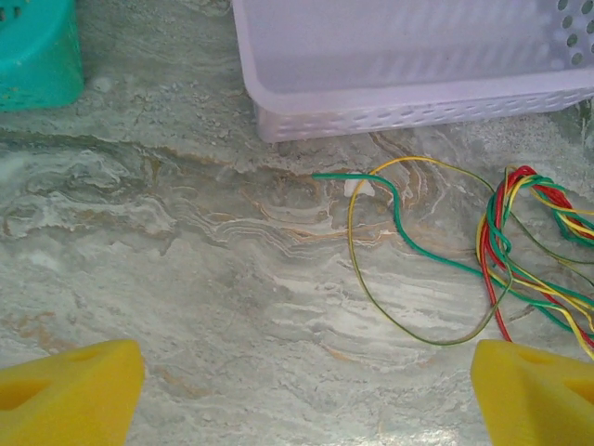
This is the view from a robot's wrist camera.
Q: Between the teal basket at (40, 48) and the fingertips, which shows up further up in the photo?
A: the teal basket at (40, 48)
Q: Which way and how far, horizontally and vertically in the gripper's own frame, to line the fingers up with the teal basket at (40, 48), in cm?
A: 9.6 centimeters left; 7.2 centimeters up
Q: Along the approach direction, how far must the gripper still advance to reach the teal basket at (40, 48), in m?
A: 0.074 meters
